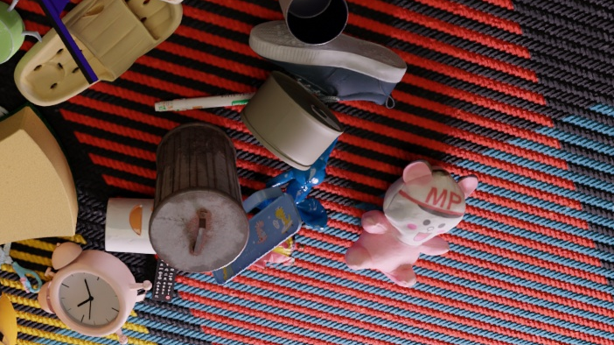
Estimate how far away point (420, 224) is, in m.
1.175
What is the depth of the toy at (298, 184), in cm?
119.1
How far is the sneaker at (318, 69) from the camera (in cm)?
110.3
